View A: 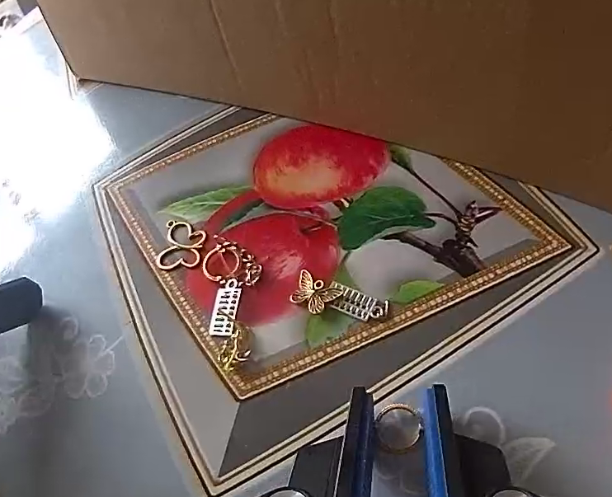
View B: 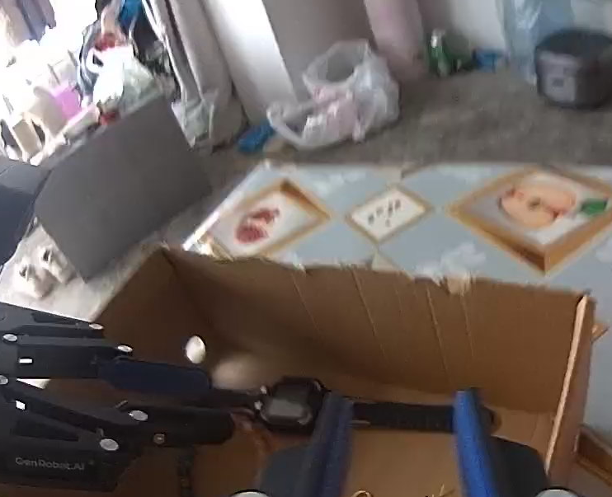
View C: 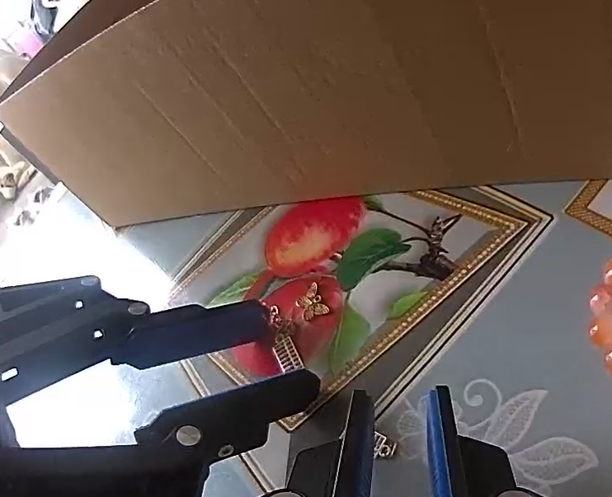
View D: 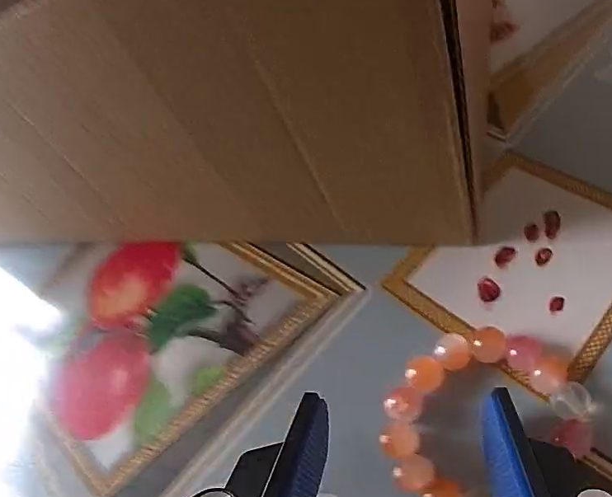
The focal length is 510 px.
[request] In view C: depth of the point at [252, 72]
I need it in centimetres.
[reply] 16.3 centimetres
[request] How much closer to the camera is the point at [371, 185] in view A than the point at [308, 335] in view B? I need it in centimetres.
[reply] 19.3 centimetres
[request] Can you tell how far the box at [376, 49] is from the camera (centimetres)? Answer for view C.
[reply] 14.1 centimetres
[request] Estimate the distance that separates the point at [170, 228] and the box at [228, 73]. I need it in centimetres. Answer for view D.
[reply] 8.8 centimetres
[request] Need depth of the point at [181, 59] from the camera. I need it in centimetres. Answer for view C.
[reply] 16.6 centimetres
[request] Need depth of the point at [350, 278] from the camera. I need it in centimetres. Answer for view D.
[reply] 15.8 centimetres
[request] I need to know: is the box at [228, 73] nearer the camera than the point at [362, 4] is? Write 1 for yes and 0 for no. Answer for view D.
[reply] 0
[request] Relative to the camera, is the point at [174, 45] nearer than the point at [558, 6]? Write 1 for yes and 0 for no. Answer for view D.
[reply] 1
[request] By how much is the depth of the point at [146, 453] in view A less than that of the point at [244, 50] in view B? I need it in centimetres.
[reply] 163.0 centimetres
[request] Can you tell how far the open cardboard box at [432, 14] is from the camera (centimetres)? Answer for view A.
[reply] 9.0 centimetres
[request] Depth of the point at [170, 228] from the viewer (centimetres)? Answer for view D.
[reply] 18.4 centimetres
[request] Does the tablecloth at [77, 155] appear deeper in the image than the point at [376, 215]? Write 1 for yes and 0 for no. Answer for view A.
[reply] 1
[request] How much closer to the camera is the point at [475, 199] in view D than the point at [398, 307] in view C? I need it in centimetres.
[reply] 3.8 centimetres
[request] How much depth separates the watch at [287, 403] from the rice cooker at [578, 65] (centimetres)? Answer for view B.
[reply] 93.1 centimetres
